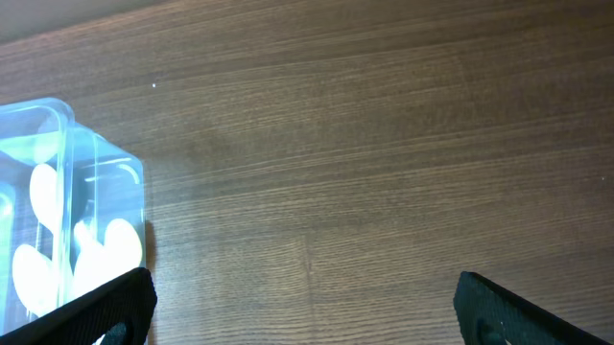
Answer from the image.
Q1. From where this photo was taken, how far away is the spot at (592,311)? Use centimeters. Round it. Return JSON.
A1. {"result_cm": 22}

Q2. Out of the spot at (46,113) and the spot at (106,118), which one is the farther away? Return JSON.
A2. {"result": "spot at (106,118)"}

Q3. Give me the depth of the spot at (487,160). Use centimeters. Round it. Return JSON.
A3. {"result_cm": 26}

Q4. How far is the spot at (138,223) from where the picture was taken? Use centimeters. Round it. Return JSON.
A4. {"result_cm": 28}

Q5. Let me know the depth of the spot at (262,95). Use centimeters. Round it. Return JSON.
A5. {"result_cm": 30}

